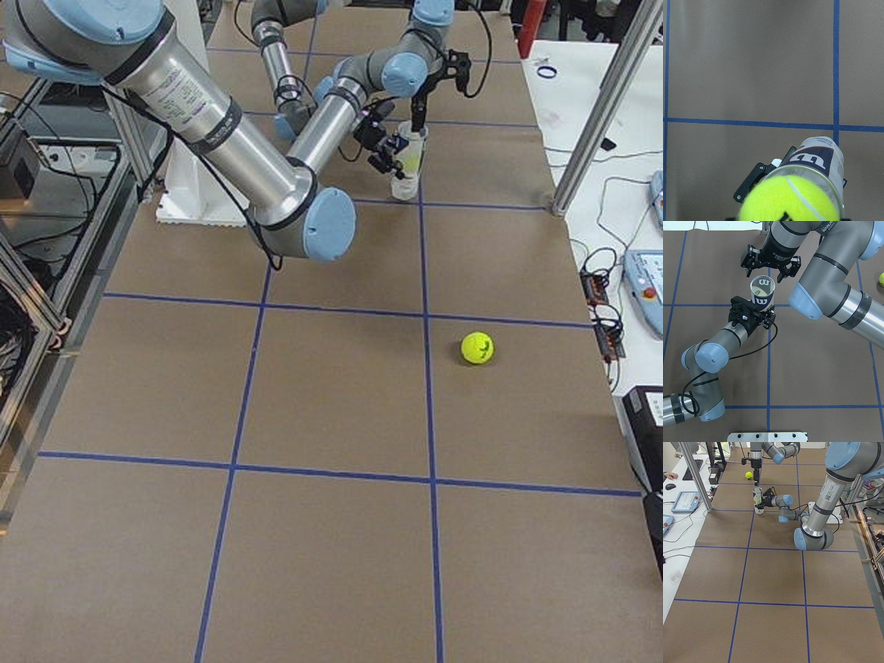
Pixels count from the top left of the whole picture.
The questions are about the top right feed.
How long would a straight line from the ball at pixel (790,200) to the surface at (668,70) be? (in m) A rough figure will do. 0.50 metres
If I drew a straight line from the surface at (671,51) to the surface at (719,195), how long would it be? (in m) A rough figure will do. 0.36 metres
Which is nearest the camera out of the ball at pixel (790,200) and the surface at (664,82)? The ball at pixel (790,200)
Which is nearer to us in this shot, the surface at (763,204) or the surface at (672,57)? The surface at (763,204)
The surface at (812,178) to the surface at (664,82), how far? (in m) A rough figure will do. 0.49 metres
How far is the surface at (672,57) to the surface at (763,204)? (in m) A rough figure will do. 0.50 metres
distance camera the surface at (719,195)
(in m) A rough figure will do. 0.47 metres
